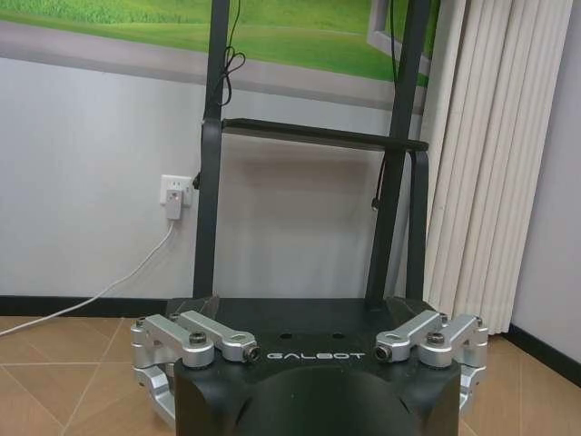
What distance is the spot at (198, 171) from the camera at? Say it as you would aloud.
One hundred two centimetres
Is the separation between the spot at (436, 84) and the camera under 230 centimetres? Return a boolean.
True
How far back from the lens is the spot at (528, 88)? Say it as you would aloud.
One hundred centimetres
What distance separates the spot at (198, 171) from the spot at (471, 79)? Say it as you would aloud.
Eighty centimetres
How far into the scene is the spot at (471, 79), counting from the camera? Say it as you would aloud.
Ninety-seven centimetres
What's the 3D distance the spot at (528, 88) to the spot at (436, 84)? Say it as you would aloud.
Twenty-seven centimetres
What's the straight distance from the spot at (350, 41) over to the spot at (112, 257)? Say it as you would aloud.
Ninety-three centimetres
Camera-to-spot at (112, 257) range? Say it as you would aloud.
One hundred two centimetres
